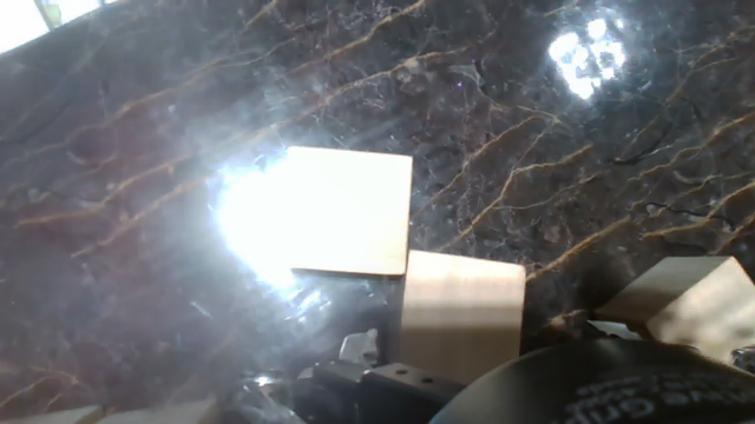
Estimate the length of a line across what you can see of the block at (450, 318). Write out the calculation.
Actual span ≈ 4.7 cm
Edge pixels: (403, 312), (521, 327)
Apparent span = √((521 - 403)² + (327 - 312)²) = 119 px
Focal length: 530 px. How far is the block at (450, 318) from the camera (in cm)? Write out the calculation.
Depth = focal length × actual span / apparent span = 530 × 4.7 / 119 = 20.9 cm
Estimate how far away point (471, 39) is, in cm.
27.4
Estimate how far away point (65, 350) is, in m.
0.240
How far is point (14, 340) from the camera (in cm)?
23.9
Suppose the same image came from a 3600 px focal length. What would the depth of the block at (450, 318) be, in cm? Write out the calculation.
Depth = focal length × actual span / apparent span = 3600 × 4.7 / 119 = 142.2 cm
